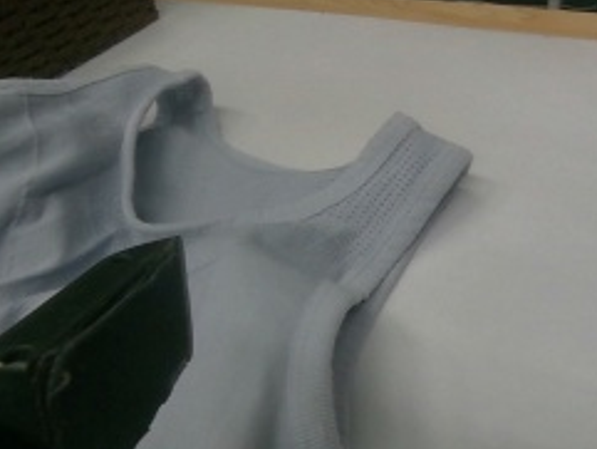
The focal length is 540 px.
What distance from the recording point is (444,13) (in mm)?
495

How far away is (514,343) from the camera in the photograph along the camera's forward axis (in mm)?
206

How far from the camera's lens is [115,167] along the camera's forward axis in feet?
1.01

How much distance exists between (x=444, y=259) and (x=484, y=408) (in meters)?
0.08

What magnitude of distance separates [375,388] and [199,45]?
36.5 centimetres

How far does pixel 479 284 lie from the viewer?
23.2cm

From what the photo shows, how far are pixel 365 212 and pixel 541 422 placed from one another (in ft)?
0.44

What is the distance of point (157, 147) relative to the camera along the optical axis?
326 millimetres

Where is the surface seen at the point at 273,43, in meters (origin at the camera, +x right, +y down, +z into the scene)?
(-0.019, -0.150, 0.458)

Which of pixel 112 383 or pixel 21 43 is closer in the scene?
pixel 112 383

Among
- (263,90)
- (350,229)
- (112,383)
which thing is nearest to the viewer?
(112,383)

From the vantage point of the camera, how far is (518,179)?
0.28m

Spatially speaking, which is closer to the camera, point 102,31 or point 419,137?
point 419,137

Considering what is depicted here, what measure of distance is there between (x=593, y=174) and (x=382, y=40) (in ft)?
0.72

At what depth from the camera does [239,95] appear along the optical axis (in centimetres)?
40.1

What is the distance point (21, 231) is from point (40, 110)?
0.07 meters

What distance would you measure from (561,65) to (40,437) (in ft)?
1.25

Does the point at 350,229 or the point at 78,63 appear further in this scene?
the point at 78,63

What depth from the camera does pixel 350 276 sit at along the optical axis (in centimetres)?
25.1

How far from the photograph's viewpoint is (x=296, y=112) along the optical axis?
1.213ft

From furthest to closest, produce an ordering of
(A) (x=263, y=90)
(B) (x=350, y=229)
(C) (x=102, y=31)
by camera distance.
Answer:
(C) (x=102, y=31) → (A) (x=263, y=90) → (B) (x=350, y=229)

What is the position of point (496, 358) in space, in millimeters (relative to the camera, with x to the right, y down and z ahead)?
(78, 53, 204)

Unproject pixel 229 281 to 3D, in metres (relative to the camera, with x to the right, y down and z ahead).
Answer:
(-0.027, 0.023, 0.222)
